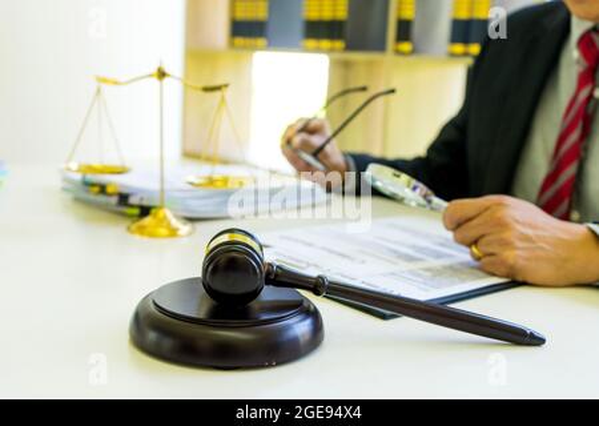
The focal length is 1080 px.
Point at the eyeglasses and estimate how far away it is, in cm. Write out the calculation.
Position in the image: (341, 128)
Edge pixels: (300, 157), (394, 89)
Size in the image = √((394 − 300)² + (157 − 89)²) = 116 px
Actual size ≈ 14.3 cm
Distance = focal length × actual size ÷ size in the image = 1080 × 14.3 ÷ 116 = 133.1 cm
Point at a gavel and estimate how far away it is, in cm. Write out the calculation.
Position in the image: (253, 272)
Edge pixels: (205, 258), (543, 341)
Size in the image = √((543 − 205)² + (341 − 258)²) = 348 px
Actual size ≈ 26.9 cm
Distance = focal length × actual size ÷ size in the image = 1080 × 26.9 ÷ 348 = 83.5 cm
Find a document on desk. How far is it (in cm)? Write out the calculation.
Position in the image: (385, 258)
Edge pixels: (262, 240), (507, 280)
Size in the image = √((507 − 262)² + (280 − 240)²) = 248 px
Actual size ≈ 23.9 cm
Distance = focal length × actual size ÷ size in the image = 1080 × 23.9 ÷ 248 = 104.1 cm
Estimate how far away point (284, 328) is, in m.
0.809
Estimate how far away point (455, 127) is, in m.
1.495
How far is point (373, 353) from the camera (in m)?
0.832
